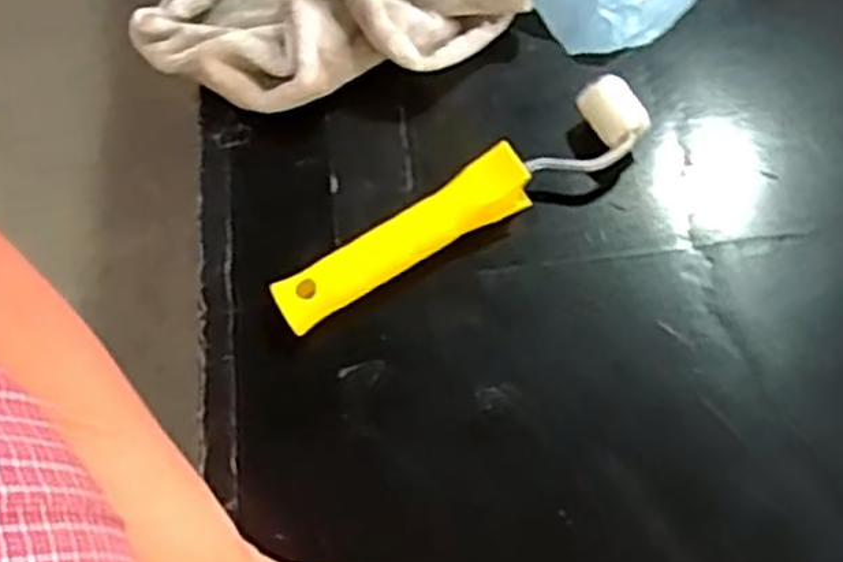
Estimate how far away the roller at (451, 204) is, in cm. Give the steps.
Opposite edges: (287, 323), (640, 101)
Real span ≈ 20.2 cm
Span in pixels = √((640 - 287)² + (323 - 101)²) = 417 px
Focal length ≈ 910 px
Distance = focal length · real span / span in pixels = 910 · 20.2 / 417 = 44.1 cm
